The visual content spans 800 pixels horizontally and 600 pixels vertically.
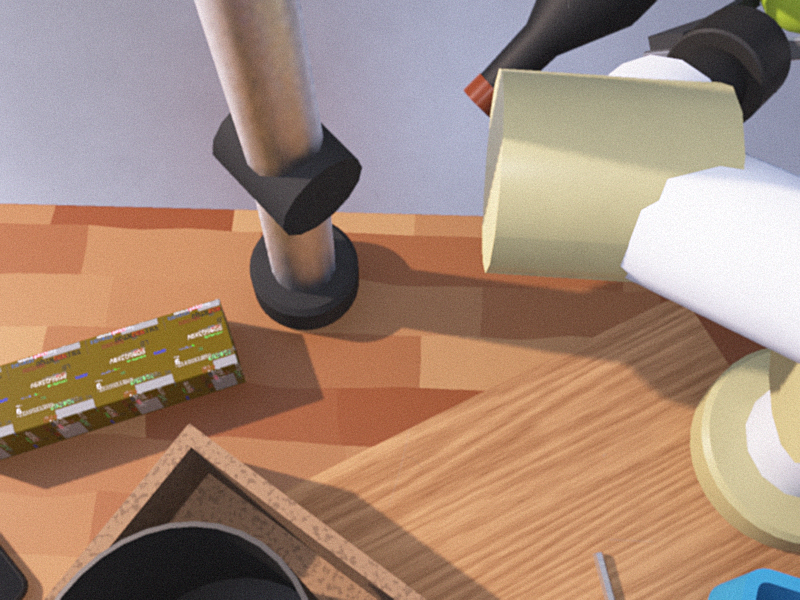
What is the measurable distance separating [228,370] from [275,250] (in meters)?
0.09

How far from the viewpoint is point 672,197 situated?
0.47 m

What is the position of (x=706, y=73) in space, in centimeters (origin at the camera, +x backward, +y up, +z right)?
(-57.3, 12.6, 17.0)

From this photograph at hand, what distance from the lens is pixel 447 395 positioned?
0.73 meters

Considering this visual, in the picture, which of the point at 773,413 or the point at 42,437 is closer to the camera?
the point at 773,413

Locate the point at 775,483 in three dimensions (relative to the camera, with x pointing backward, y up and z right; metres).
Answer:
(-0.667, -0.118, 0.242)

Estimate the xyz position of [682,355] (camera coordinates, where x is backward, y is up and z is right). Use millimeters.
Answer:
(-740, -40, 202)

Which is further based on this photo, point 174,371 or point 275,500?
point 174,371

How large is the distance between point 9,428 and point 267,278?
195 millimetres

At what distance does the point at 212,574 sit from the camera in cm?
64.9

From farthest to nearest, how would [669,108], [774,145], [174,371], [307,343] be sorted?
[774,145] → [307,343] → [174,371] → [669,108]

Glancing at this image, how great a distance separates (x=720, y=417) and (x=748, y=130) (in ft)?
3.07

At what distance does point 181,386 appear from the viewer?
691 mm

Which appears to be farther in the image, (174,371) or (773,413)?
(174,371)

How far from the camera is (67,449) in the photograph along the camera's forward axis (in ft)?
2.32

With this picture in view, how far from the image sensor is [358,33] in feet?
5.12

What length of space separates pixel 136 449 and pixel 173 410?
3.6 cm

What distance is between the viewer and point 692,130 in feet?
1.57

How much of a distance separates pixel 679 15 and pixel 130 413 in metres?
1.19

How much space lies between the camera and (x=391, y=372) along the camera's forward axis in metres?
0.73

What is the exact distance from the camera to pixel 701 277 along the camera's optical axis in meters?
0.47

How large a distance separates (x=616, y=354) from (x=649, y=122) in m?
0.29

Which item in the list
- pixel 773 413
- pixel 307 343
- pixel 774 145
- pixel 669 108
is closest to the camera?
pixel 669 108
